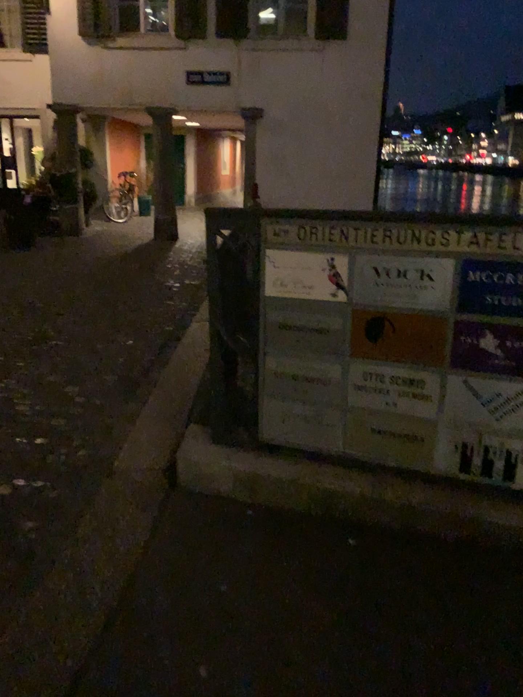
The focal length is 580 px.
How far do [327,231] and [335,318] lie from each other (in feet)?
1.05

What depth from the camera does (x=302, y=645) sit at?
1666 mm

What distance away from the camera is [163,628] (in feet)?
5.72

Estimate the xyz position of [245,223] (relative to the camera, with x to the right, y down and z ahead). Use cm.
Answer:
(-6, -45, 221)

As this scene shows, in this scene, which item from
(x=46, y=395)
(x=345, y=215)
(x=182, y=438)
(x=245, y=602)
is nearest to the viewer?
(x=245, y=602)

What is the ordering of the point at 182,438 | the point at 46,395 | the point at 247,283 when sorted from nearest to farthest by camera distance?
the point at 182,438
the point at 247,283
the point at 46,395

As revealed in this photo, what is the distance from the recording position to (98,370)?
4164mm

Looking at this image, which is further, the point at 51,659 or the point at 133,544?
the point at 133,544

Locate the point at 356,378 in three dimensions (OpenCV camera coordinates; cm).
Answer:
(36, 14, 217)

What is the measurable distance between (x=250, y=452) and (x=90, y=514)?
0.70 metres

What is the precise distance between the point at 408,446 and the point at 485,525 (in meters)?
0.37

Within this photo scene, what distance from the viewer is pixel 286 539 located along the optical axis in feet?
7.09

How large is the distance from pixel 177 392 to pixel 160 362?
2.57 feet

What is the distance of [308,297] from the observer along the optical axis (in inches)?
84.9

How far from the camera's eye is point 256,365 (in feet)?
7.86

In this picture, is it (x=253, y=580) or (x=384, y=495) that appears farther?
(x=384, y=495)

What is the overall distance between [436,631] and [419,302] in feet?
3.40

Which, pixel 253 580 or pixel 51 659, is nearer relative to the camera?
pixel 51 659

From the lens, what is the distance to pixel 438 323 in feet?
6.54

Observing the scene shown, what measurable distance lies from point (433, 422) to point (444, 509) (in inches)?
12.6

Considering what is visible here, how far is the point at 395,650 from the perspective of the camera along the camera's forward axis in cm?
163

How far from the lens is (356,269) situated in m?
2.06

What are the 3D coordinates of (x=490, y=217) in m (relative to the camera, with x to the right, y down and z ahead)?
(0.74, -0.40, 1.86)
